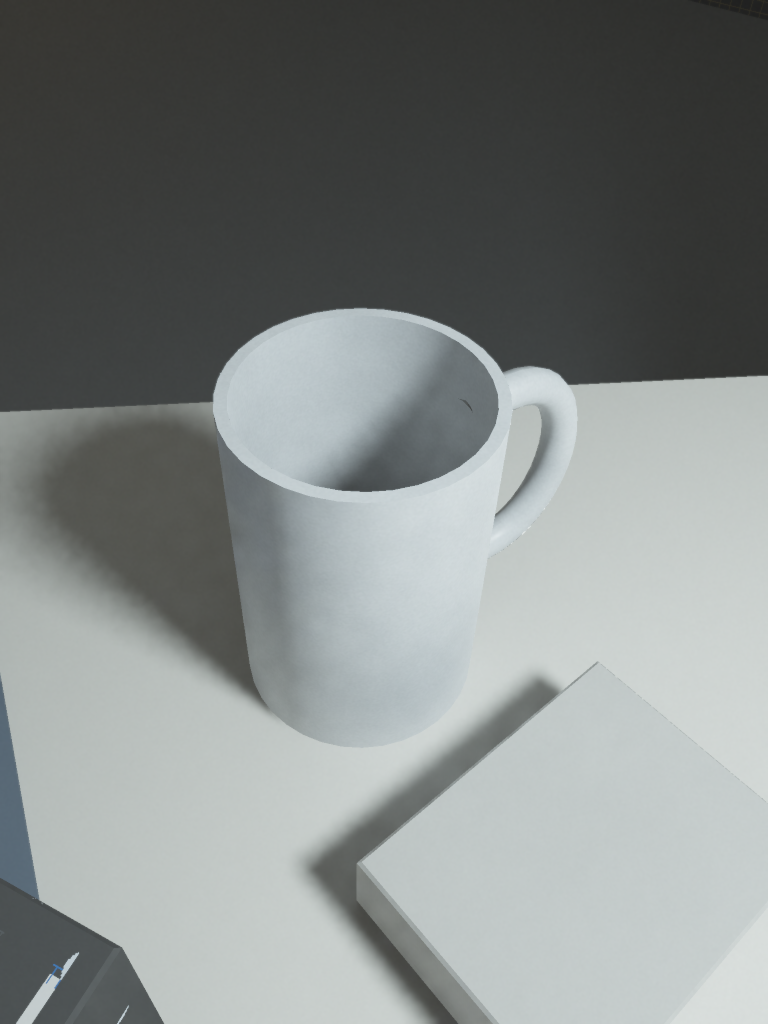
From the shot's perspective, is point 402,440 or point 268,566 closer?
point 268,566

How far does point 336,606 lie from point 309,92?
2115 millimetres

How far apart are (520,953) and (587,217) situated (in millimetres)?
1703

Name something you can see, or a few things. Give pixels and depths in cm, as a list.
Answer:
- mug (377, 562): 19.4 cm

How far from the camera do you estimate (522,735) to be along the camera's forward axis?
0.228 metres

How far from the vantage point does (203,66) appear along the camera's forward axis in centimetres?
215.9

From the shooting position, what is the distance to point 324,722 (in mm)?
244

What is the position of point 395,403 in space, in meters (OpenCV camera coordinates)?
(0.003, -0.029, 0.241)

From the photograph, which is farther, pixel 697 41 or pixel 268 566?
pixel 697 41

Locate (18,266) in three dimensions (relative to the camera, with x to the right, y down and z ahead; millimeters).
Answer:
(-626, -420, 1562)

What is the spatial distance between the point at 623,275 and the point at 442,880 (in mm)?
1530

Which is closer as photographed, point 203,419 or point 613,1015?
point 613,1015

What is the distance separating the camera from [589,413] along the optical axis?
35.0 centimetres

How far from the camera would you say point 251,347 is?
213 mm

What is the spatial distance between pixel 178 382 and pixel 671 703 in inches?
46.94

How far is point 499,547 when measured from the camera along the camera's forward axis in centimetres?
27.1

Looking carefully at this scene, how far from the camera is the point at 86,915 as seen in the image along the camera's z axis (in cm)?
21.9

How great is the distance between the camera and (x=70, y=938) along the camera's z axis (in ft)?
0.470
